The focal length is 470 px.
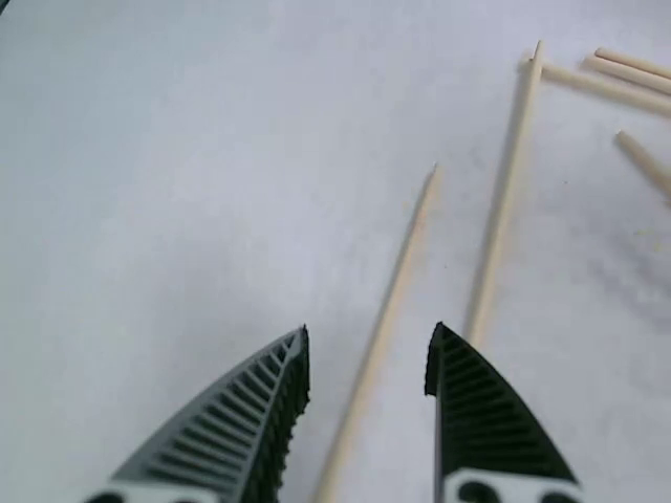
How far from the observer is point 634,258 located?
0.18 meters

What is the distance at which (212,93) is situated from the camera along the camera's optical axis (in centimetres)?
30.2

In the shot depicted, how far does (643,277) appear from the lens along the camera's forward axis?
18.1 centimetres

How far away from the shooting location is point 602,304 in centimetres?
18.0

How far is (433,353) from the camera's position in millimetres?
118

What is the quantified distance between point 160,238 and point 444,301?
0.15 meters

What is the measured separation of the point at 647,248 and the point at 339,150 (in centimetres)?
14.7

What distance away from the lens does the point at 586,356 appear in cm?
17.3

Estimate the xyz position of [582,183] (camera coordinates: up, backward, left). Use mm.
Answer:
(30, -206, -106)

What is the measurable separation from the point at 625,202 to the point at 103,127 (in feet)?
1.00

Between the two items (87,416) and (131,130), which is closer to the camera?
(87,416)

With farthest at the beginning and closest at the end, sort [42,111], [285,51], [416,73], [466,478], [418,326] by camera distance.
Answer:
[42,111], [285,51], [416,73], [418,326], [466,478]

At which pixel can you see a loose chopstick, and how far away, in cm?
(393, 284), 20.7 cm

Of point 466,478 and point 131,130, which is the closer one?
point 466,478

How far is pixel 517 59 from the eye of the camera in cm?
24.9

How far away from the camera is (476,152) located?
228 millimetres

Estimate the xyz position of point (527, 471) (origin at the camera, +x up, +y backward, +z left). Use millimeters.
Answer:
(-36, -79, -32)

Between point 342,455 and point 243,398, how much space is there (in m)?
0.09
